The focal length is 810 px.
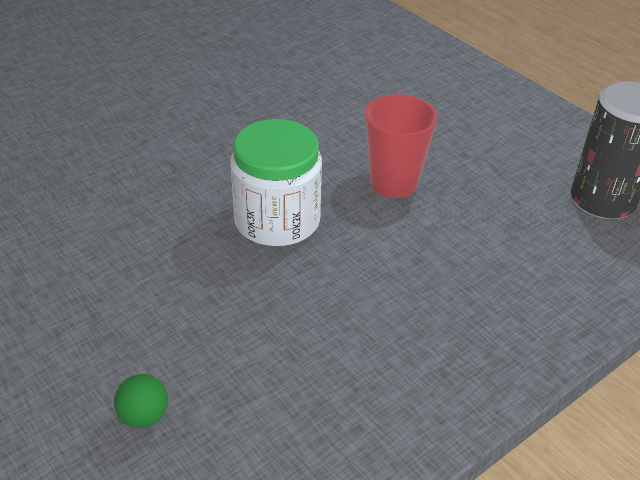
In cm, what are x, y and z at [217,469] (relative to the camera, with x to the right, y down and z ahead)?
(-7.5, 16.7, 58.7)

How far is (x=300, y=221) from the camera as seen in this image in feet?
2.430

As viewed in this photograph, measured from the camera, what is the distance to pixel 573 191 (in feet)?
2.661

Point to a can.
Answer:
(611, 155)

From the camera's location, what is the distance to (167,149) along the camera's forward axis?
0.868 m

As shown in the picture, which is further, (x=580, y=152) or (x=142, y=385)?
(x=580, y=152)

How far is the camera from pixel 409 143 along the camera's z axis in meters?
0.759

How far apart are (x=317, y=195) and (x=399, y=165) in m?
0.093

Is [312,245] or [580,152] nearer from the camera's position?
[312,245]

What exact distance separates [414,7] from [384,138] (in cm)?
213.7

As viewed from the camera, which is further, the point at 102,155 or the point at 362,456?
the point at 102,155

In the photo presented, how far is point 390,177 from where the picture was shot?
795mm

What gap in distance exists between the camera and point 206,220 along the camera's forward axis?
78.5 cm

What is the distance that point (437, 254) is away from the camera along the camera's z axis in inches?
29.81

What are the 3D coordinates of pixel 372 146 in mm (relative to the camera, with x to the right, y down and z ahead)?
(51, -91, 782)

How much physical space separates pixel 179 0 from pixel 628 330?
749 millimetres

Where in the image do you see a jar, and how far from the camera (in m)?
(276, 182), 0.706 m

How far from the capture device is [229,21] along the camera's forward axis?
1078mm

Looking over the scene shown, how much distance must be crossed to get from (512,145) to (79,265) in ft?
1.556
